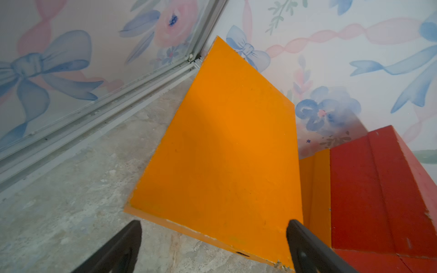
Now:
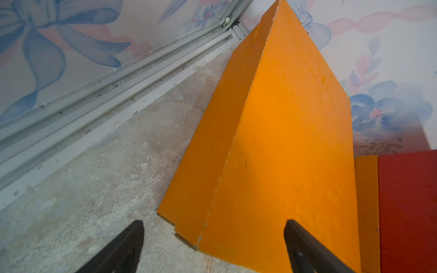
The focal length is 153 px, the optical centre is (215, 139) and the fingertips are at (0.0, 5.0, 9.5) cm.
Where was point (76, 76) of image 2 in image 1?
[59, 109]
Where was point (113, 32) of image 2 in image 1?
[86, 74]
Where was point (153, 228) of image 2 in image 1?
[120, 223]
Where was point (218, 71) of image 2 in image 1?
[180, 95]
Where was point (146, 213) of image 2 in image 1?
[114, 211]
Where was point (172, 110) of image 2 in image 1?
[138, 127]
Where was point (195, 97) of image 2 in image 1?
[159, 116]
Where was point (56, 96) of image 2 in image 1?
[42, 126]
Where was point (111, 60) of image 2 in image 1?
[88, 95]
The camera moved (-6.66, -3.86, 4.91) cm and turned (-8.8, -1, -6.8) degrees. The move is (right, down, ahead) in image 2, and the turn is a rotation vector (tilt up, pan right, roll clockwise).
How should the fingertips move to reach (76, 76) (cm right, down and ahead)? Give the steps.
Same point in image 1: (59, 109)
Lens distortion: small, but non-square pixels can throw off triangulation
Depth by eye ≈ 18.6 cm
Right of the camera ≈ -16.9 cm
Down from the camera ≈ -7.2 cm
Offset = (right, down, depth) - fingertips = (-16.9, -7.2, 18.6) - (0.0, 5.0, 9.5) = (-16.9, -12.2, 9.1) cm
Between the fingers? no
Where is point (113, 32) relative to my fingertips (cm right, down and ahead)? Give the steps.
Same point in image 1: (86, 74)
Lens distortion: small
Corrected for the turn = (86, 74) rotated by (8.8, 1, 6.8) degrees = (90, 29)
Disparity in x = 90 - 113 = -23 px
Pixels from centre = 90 - 215 = -125 px
Depth = (focal length · move right - pixels from centre · move ahead) / disparity = (153 · (-6.66) - (-125) · 4.91) / (-23) = (-1018.98 - (-613.75)) / (-23) = -405.23 / (-23) = 17.6 cm
Right of the camera ≈ -11.7 cm
Down from the camera ≈ -11.5 cm
Offset = (right, down, depth) - fingertips = (-11.7, -11.5, 17.6) - (0.0, 5.0, 9.5) = (-11.7, -16.5, 8.1) cm
Between the fingers? no
